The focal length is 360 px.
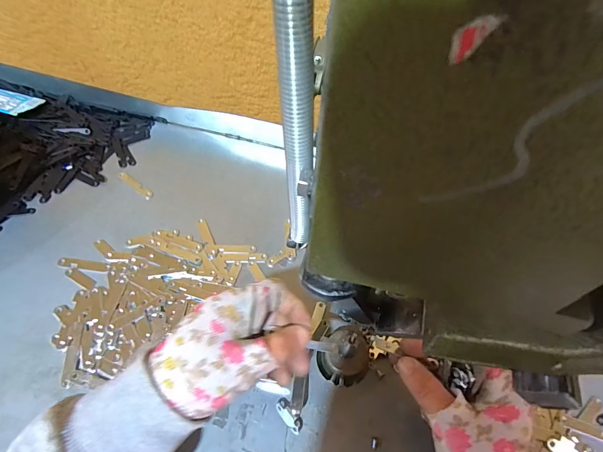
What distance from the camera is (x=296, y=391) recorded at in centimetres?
30.3

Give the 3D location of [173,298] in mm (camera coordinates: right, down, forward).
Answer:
(-124, 71, 356)

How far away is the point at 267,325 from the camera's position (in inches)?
10.53

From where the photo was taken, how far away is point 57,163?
0.439 meters

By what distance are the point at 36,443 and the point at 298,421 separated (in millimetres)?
180

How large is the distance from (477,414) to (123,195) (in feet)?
1.338

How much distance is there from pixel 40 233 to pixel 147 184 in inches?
4.59

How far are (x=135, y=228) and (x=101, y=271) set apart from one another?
0.186ft

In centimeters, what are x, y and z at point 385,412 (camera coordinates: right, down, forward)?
(7.4, 16.3, 30.8)

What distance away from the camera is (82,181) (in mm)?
434

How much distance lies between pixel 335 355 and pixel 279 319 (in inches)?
3.27

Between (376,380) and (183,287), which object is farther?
(183,287)

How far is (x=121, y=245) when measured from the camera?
15.33 inches

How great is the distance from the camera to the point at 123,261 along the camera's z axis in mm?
378

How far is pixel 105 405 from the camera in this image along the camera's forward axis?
0.715 ft

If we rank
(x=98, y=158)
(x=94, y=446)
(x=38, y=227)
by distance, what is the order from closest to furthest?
(x=94, y=446)
(x=38, y=227)
(x=98, y=158)

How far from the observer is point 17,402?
0.306m

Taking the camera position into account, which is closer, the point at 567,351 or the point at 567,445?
the point at 567,351

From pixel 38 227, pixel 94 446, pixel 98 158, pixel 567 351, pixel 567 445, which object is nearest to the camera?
pixel 567 351

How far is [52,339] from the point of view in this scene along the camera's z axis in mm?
331

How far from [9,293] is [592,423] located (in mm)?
551

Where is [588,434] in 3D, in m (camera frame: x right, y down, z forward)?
(0.251, 0.182, 0.298)

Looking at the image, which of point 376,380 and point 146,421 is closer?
point 146,421
